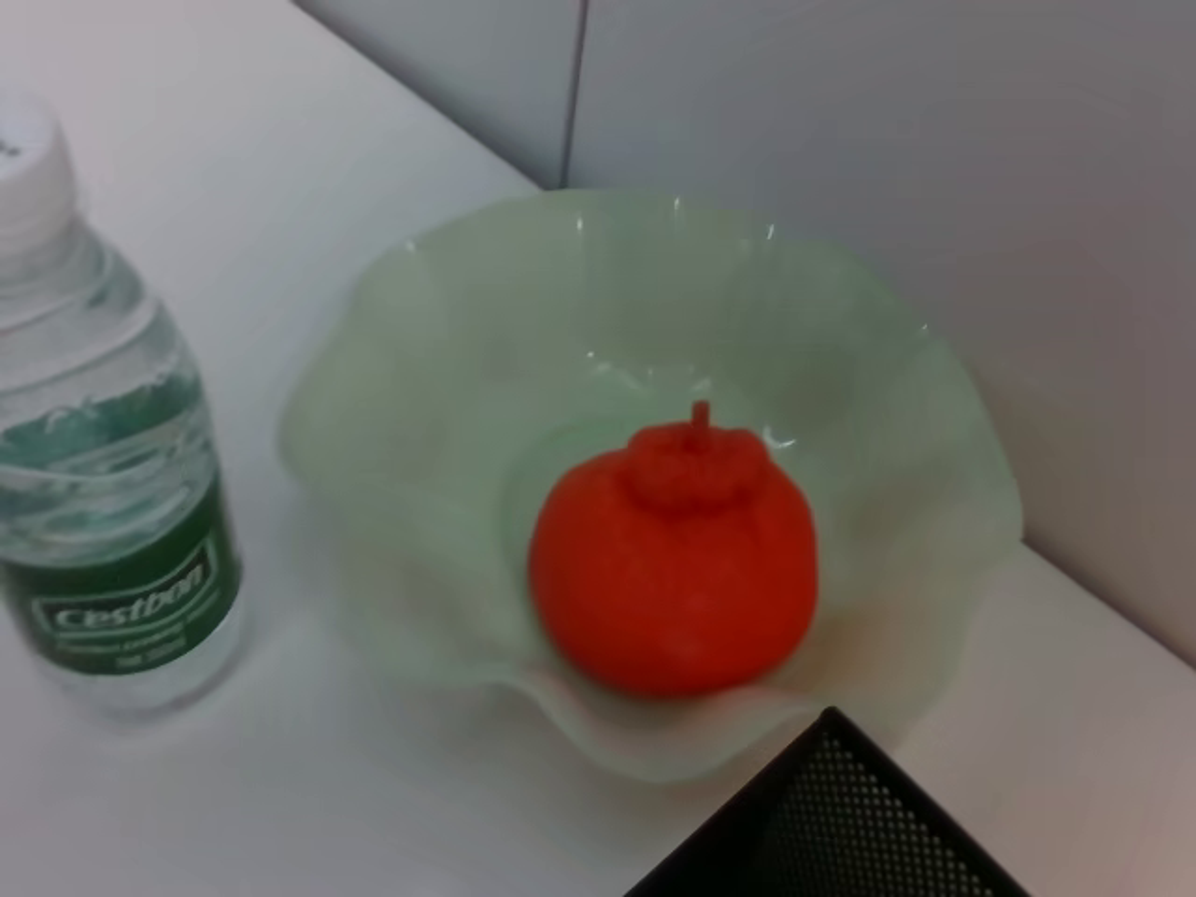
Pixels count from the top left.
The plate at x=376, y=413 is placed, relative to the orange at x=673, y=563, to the left in this shot.
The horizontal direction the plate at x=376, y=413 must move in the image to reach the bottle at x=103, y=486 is left.
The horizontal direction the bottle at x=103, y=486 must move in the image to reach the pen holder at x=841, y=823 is right.
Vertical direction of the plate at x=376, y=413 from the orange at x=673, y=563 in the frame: up
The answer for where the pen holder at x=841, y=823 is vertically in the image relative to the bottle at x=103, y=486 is down.
